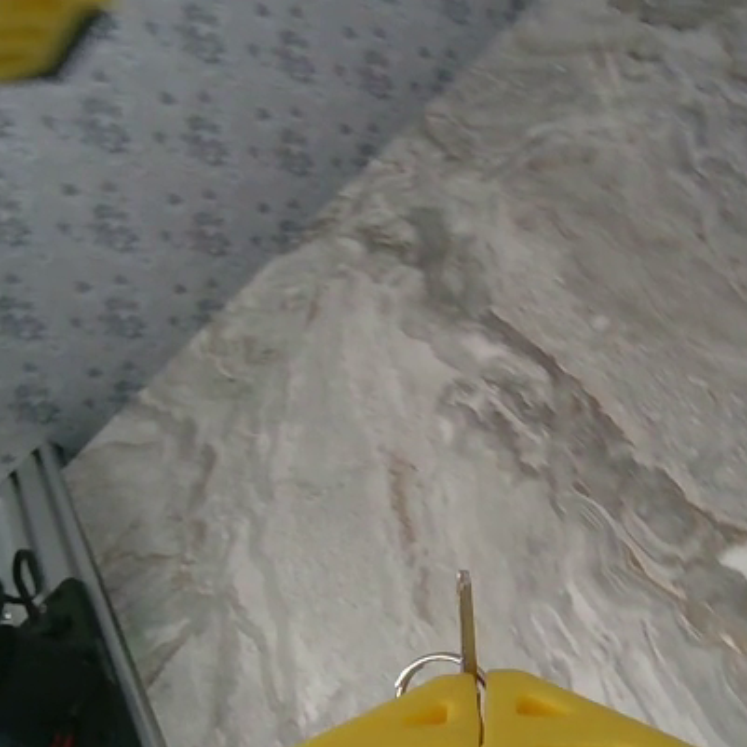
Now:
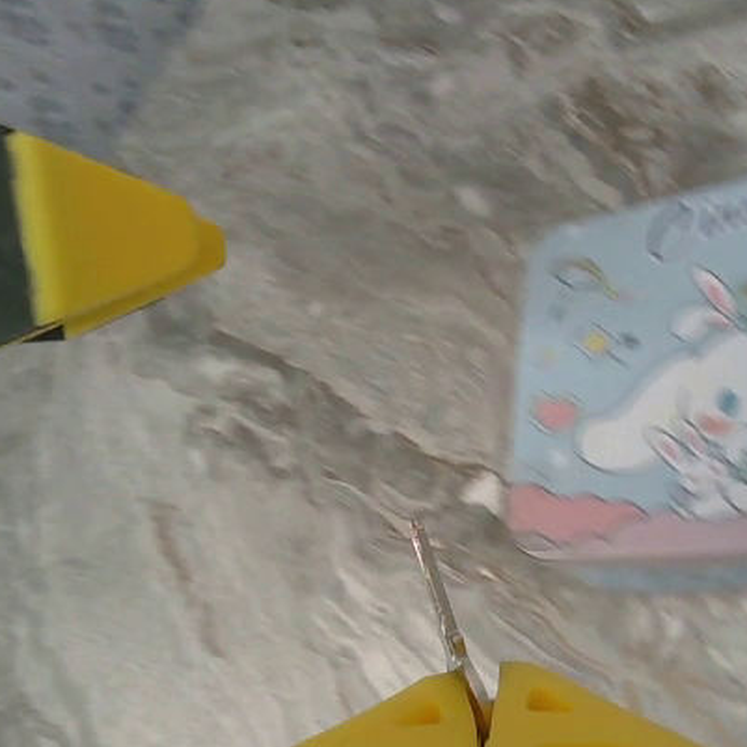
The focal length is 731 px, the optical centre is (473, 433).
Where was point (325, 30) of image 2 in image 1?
[667, 50]
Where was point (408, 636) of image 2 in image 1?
[629, 673]
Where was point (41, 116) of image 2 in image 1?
[369, 67]
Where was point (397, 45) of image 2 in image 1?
[744, 83]
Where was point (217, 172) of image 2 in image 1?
[523, 160]
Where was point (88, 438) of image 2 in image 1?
[343, 376]
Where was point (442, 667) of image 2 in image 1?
[658, 717]
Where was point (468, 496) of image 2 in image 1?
[726, 558]
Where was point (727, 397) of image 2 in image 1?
out of view
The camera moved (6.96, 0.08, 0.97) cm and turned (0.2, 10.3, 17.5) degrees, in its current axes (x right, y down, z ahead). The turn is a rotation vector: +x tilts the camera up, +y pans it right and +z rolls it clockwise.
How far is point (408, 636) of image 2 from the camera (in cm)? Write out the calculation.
Same point in image 1: (629, 673)
Lens distortion: small
Corrected for the turn = (629, 673) rotated by (-0.2, -10.3, -17.5) degrees = (560, 632)
Shift in x = 560 - 408 = 152 px
Pixels from centre = 560 - 473 = 87 px
Depth = (focal length * move right - pixels from centre * move ahead) / shift = (731 * 6.96 - 87 * 0.97) / 152 = (5087.76 - 84.39) / 152 = 5003.37 / 152 = 32.9 cm
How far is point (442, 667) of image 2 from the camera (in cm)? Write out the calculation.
Same point in image 1: (658, 717)
Lens distortion: small
Corrected for the turn = (658, 717) rotated by (-0.2, -10.3, -17.5) degrees = (598, 662)
Shift in x = 598 - 442 = 156 px
Pixels from centre = 598 - 473 = 125 px
Depth = (focal length * move right - pixels from centre * move ahead) / shift = (731 * 6.96 - 125 * 0.97) / 156 = (5087.76 - 121.25) / 156 = 4966.51 / 156 = 31.8 cm
